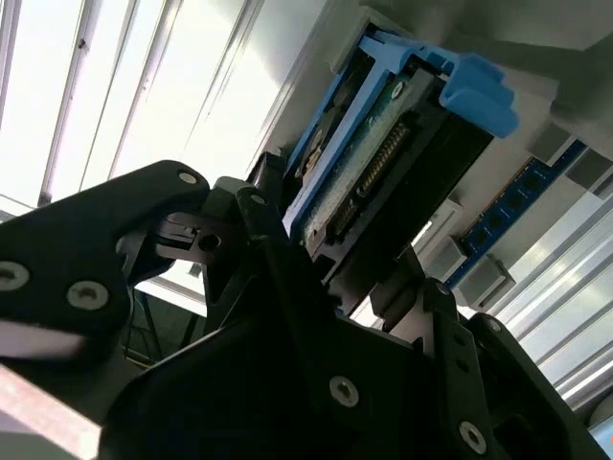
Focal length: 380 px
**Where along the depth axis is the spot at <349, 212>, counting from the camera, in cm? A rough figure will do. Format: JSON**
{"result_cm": 10}

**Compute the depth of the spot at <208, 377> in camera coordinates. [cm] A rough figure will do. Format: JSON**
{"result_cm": 6}

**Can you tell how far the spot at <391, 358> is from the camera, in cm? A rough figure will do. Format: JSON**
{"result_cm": 8}

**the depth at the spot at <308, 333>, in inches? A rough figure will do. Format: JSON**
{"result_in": 3}

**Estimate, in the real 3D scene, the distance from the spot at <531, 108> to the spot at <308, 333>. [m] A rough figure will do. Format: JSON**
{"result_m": 0.23}

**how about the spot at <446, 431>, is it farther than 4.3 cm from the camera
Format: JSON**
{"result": true}

